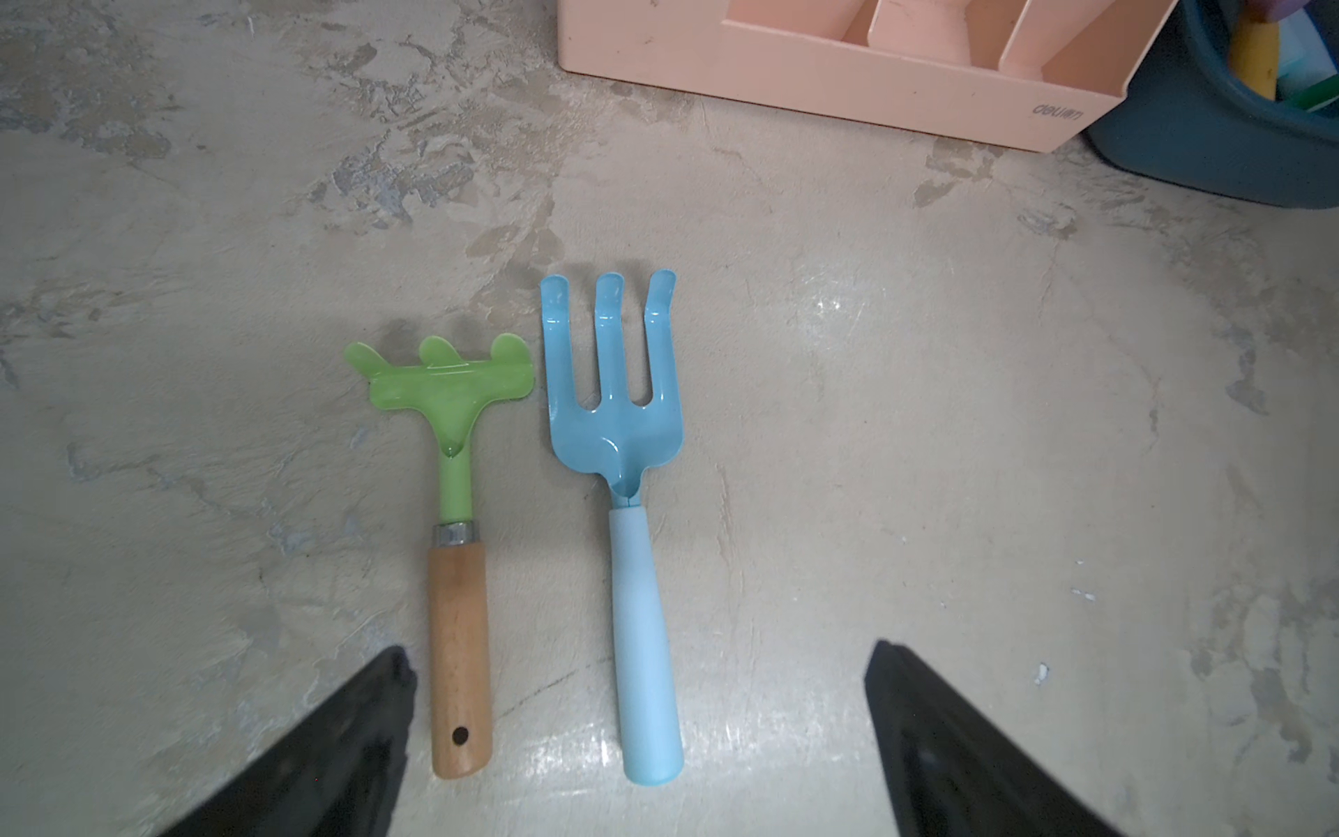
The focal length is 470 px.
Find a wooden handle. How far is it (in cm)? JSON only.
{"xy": [457, 594], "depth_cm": 18.5}
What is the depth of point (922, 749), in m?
0.08
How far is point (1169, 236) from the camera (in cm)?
31.5
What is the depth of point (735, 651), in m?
0.22
